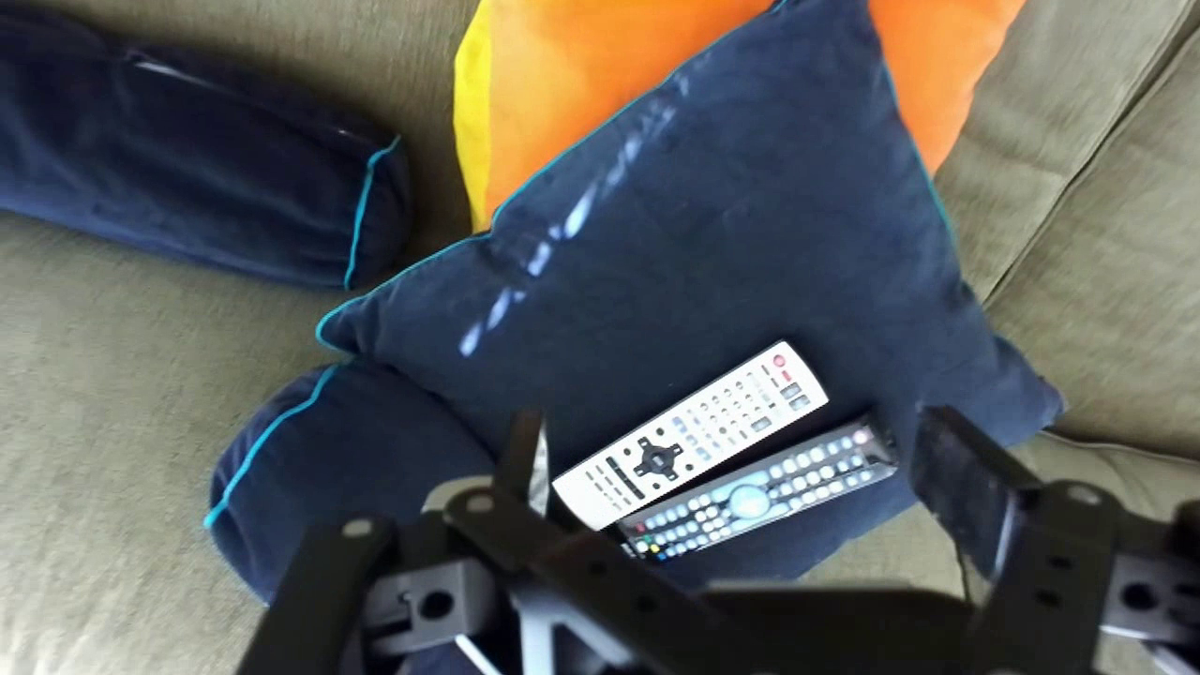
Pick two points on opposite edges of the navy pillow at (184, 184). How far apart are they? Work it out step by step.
True size ≈ 16.9 cm
Opposite edges: (165, 254), (220, 62)
Size in the image = √((220 - 165)² + (254 - 62)²) = 200 px
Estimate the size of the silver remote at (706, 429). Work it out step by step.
True size ≈ 18.7 cm
Opposite edges: (572, 510), (808, 369)
Size in the image = √((808 - 572)² + (510 - 369)²) = 275 px
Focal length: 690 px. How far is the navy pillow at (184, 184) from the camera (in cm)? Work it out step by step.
Distance from the camera = focal length · true size / size in the image = 690 · 16.9 / 200 = 58.3 cm
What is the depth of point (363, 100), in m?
0.638
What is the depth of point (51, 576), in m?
0.501
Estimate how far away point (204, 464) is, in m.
0.544
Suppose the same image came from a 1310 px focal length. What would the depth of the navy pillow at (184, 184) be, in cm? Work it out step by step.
Distance from the camera = focal length · true size / size in the image = 1310 · 16.9 / 200 = 110.7 cm
